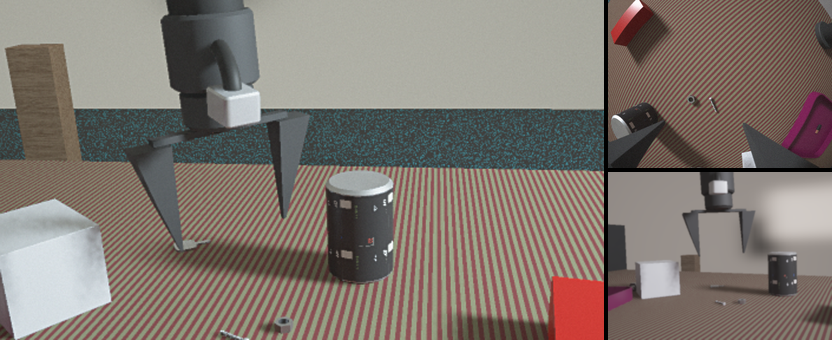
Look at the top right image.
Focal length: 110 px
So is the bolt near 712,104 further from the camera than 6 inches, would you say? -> yes
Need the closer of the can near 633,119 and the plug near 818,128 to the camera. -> Should be the can.
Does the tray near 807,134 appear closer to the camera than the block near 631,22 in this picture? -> no
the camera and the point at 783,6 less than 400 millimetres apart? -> yes
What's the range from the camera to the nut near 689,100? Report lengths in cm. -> The depth is 23.4 centimetres.
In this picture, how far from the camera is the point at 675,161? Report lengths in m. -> I'd estimate 0.265 metres.
